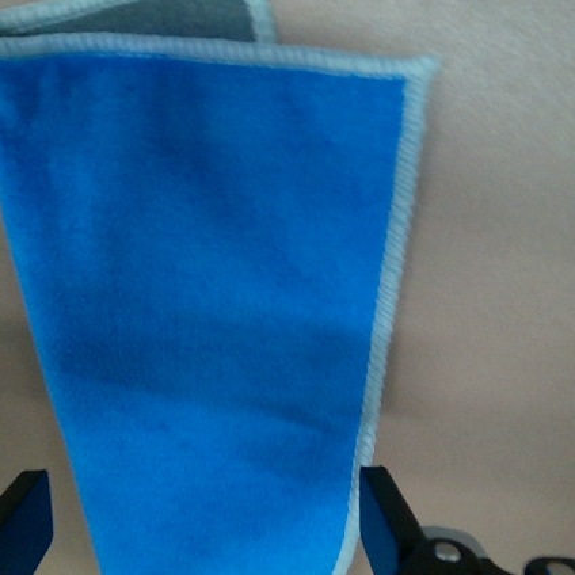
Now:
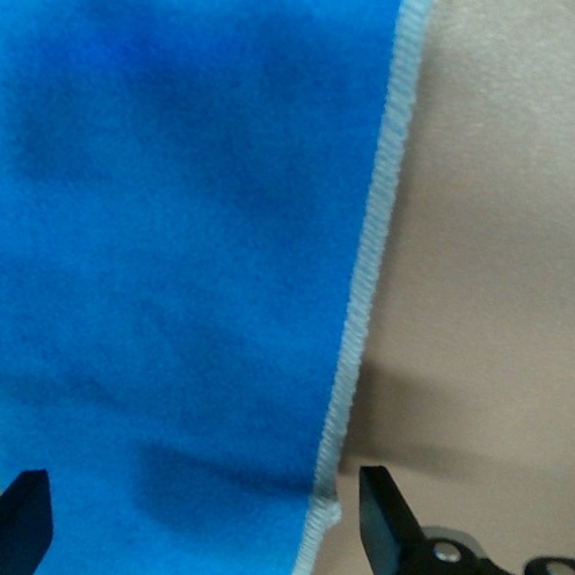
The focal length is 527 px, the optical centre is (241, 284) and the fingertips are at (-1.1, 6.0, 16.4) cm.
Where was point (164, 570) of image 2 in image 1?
[228, 570]
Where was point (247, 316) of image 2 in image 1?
[289, 366]
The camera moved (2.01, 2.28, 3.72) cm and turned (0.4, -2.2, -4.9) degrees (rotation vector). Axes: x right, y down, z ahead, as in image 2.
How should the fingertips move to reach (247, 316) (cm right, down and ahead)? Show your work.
Match in image 1: (289, 366)
Lens distortion: small
With the camera's turn undone = (289, 366) rotated by (-0.4, 2.2, 4.9) degrees = (302, 375)
Parallax in y = 375 - 316 = 59 px
Pixels from centre = 375 - 284 = 91 px
Depth = (focal length * move down - pixels from centre * move ahead) / parallax = (527 * 2.28 - 91 * 3.72) / 59 = (1201.56 - 338.52) / 59 = 863.04 / 59 = 14.6 cm
Right of the camera = (x - centre x) * depth / focal length = (247 - 241) * 14.6 / 527 = 0.2 cm
Down from the camera = (y - centre y) * depth / focal length = (316 - 284) * 14.6 / 527 = 0.9 cm
Offset = (right, down, depth) - fingertips = (0.2, 0.9, 14.6) - (-1.1, 6.0, 16.4) = (1.3, -5.1, -1.8) cm
Between the fingers? no
